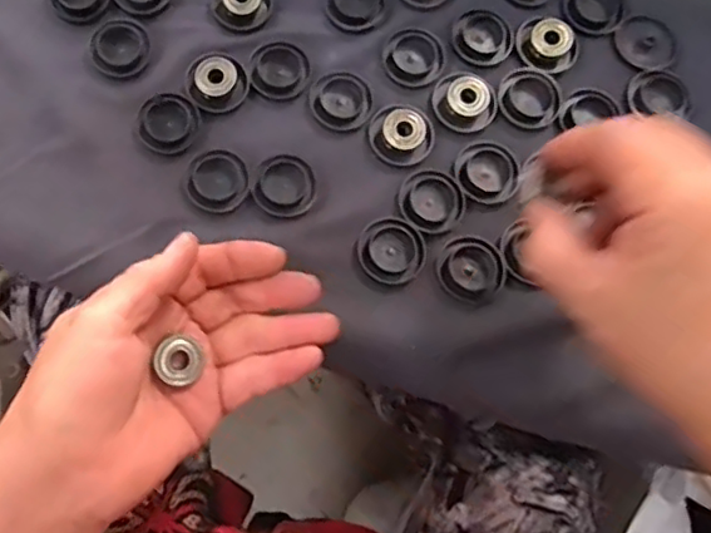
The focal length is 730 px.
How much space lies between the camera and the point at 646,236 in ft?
0.85

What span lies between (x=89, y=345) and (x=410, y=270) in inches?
6.61

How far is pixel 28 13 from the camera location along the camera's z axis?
0.36m

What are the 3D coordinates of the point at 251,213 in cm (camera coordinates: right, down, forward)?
(-5.5, -2.8, 36.8)

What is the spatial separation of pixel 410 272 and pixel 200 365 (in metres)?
0.12

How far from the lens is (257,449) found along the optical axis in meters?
0.84

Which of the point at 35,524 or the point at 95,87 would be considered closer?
the point at 35,524

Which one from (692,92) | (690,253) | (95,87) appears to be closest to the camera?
(690,253)

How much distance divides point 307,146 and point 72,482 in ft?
0.66

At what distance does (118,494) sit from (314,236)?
0.15m

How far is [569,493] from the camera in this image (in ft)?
1.44

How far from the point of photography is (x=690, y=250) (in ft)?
0.83

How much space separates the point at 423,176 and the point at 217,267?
124mm

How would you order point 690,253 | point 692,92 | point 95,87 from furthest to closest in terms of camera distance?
point 692,92, point 95,87, point 690,253

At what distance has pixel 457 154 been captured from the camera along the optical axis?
387 millimetres

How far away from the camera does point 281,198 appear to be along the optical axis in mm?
367

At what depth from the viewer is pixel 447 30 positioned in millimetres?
403

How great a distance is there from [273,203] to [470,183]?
0.10 metres

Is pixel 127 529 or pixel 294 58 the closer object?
pixel 294 58

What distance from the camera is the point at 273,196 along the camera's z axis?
36.6 centimetres

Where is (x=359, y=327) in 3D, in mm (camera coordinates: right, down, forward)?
(0, 30, 376)

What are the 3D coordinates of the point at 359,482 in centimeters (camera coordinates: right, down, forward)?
(-0.1, 23.6, 82.8)

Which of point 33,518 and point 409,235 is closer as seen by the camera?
point 33,518
